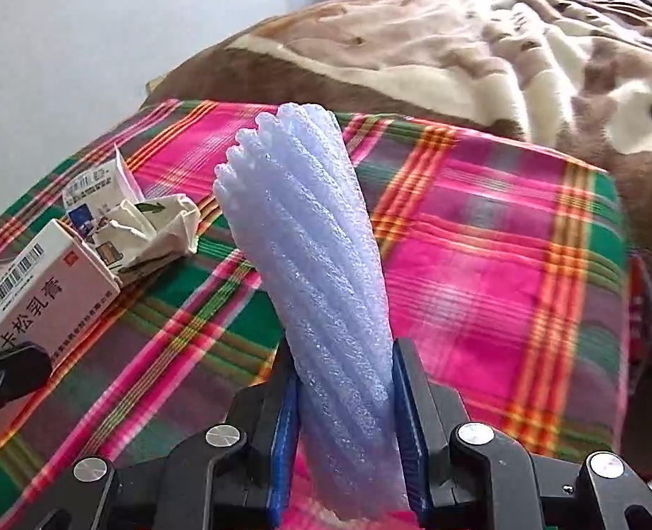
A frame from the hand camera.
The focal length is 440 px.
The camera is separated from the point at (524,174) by 33 centimeters.
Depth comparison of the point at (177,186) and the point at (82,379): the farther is the point at (177,186).
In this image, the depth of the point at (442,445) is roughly 8 centimeters.
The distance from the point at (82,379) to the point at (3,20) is 120 centimeters.
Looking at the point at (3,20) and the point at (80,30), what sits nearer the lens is the point at (3,20).
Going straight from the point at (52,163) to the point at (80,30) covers 42 centimeters.
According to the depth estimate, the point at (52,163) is 115 centimeters from the camera.
